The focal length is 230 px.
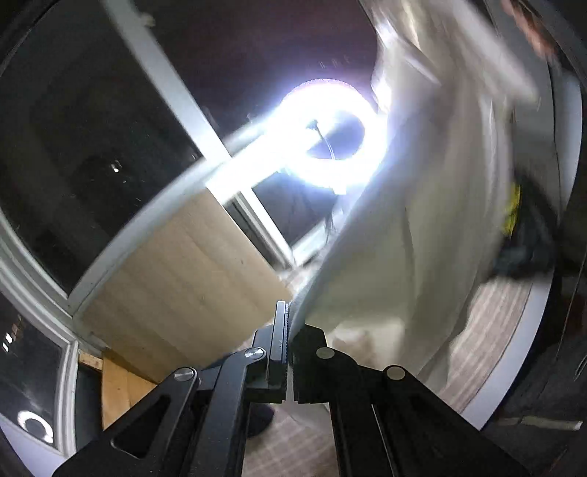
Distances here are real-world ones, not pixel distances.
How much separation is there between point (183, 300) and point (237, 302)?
0.149m

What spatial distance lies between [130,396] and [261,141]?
2.684ft

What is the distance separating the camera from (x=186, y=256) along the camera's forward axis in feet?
1.671

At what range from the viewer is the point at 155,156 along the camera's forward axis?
451 mm

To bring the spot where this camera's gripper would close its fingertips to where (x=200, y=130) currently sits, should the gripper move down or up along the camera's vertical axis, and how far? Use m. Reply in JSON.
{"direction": "up", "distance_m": 0.326}

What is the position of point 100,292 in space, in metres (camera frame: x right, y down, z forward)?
(-0.515, 0.120, 0.433)

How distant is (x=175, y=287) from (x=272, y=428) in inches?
16.46

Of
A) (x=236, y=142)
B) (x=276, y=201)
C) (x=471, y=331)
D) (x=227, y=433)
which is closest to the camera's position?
(x=227, y=433)

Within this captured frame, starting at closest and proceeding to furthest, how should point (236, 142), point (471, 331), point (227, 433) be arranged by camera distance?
point (227, 433) → point (471, 331) → point (236, 142)

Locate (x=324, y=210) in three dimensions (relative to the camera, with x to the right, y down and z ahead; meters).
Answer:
(0.119, -0.135, 0.801)

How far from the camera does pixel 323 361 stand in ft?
0.222

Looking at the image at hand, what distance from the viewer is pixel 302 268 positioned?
0.704 m

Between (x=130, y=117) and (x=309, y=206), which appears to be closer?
(x=130, y=117)

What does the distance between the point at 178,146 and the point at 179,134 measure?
1.25 inches

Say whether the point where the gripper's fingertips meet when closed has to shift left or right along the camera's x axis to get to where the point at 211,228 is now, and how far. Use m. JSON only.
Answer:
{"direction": "left", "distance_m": 0.193}

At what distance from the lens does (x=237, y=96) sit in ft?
1.655

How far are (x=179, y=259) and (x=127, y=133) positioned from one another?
0.356 metres

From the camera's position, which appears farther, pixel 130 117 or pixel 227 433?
pixel 130 117

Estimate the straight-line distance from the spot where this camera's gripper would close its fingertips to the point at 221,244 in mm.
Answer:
443

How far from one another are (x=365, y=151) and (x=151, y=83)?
584 mm

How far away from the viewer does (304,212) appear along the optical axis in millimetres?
769

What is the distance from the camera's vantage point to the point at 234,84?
0.484 m

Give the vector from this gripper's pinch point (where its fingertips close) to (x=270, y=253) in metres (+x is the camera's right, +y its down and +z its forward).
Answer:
(-0.072, -0.016, 0.630)

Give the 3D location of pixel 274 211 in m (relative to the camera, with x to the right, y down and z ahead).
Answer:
(-0.056, -0.116, 0.715)

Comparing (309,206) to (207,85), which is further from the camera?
(309,206)

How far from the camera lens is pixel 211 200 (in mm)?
498

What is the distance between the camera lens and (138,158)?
43.3 centimetres
